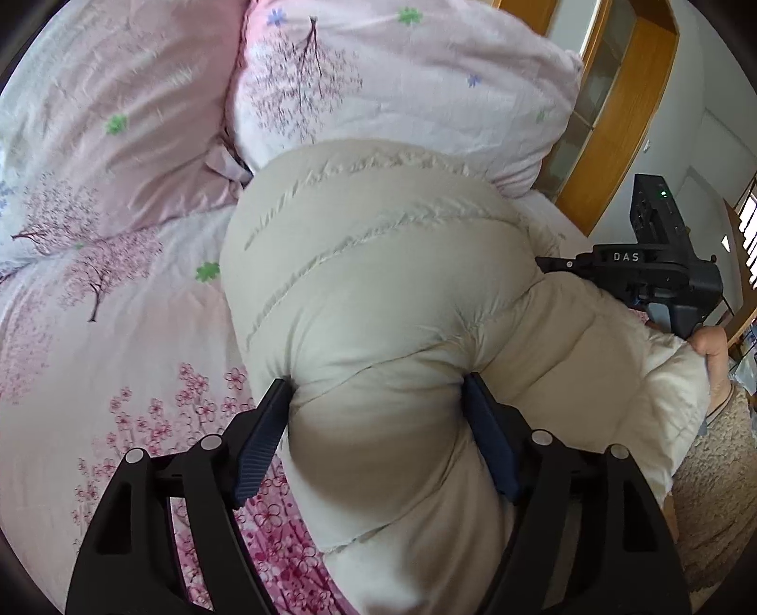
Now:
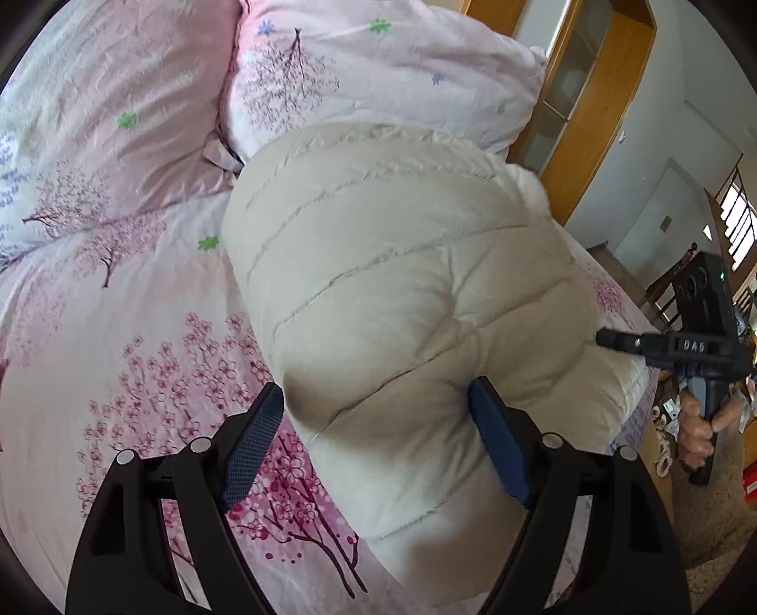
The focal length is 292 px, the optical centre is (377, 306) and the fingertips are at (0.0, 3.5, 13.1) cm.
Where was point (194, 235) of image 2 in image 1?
[191, 260]
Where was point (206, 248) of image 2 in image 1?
[204, 278]
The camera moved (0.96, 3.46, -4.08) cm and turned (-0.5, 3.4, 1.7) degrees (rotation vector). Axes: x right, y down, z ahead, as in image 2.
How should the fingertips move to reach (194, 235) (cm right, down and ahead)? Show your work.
Same point in image 1: (191, 260)
Lens distortion: too large to triangulate
Depth by eye ≈ 24.6 cm
Right of the camera ≈ -18.5 cm
Down from the camera ≈ -7.1 cm
From the fingertips = (right, down, depth) - fingertips = (-18.5, -7.1, 24.6) - (0.0, 3.5, 13.1) = (-18.5, -10.6, 11.5) cm
Between the fingers? no
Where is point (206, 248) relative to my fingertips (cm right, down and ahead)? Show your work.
Same point in image 1: (204, 278)
Lens distortion: too large to triangulate
Depth by eye ≈ 23.9 cm
Right of the camera ≈ -16.3 cm
Down from the camera ≈ -5.5 cm
From the fingertips = (right, down, depth) - fingertips = (-16.3, -5.5, 23.9) - (0.0, 3.5, 13.1) = (-16.3, -9.0, 10.8) cm
Between the fingers? no
